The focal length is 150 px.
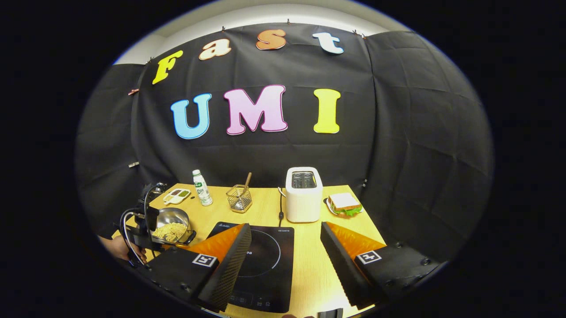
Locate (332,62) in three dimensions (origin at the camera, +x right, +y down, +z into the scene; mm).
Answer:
(310, -728, 643)

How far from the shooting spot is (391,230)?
24.39 inches

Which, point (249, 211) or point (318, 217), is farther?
point (249, 211)

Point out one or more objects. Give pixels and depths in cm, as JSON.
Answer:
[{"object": "induction cooktop", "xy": [261, 265], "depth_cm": 26.4}]

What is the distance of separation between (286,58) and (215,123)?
2.085ft

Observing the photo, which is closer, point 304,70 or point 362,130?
point 304,70

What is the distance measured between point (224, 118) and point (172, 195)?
0.634 metres

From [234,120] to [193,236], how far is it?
69.8cm

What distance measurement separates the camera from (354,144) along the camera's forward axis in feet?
2.691

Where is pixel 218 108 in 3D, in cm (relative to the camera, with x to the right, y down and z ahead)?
(-39.3, -36.9, 73.7)

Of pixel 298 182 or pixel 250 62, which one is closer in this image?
pixel 298 182

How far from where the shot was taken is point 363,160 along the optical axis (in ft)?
2.810

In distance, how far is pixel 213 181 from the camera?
894mm

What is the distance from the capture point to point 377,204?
0.782 meters

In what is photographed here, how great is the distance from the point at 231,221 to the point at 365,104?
103.7 centimetres

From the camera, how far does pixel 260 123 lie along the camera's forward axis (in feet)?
2.560

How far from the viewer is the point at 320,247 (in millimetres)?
352

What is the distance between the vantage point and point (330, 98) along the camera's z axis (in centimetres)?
72.5
